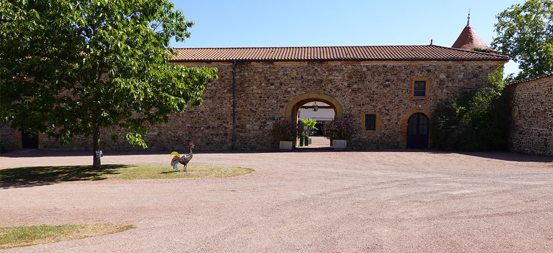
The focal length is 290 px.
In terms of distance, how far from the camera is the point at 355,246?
3385 mm

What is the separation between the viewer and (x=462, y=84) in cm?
1552

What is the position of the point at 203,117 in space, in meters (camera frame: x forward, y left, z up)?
(16.31, 4.08, 0.48)

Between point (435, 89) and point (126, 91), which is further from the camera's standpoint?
point (435, 89)

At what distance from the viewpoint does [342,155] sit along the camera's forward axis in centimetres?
1313

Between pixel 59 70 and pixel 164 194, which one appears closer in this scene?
pixel 164 194

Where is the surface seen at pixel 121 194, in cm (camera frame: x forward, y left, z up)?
(591, 313, -138)

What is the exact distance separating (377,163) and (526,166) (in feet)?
15.2

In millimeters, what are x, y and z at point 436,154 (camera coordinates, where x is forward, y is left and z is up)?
(13273, -7264, -1268)

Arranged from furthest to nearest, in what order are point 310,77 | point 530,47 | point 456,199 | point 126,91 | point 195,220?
point 530,47 → point 310,77 → point 126,91 → point 456,199 → point 195,220

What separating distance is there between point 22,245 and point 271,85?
537 inches

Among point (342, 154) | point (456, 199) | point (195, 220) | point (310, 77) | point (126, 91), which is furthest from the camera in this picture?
point (310, 77)

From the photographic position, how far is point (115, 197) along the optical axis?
5.66m

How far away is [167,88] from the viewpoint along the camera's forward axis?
8453mm

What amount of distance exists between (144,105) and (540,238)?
8711 millimetres

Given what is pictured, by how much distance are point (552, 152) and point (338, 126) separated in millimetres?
8895

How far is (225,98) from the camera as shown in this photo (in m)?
16.2

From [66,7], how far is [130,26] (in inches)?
55.9

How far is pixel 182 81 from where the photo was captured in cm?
905

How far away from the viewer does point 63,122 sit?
24.8 feet

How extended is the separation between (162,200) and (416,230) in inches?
169

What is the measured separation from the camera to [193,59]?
52.8 feet

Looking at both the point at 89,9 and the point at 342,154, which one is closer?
the point at 89,9
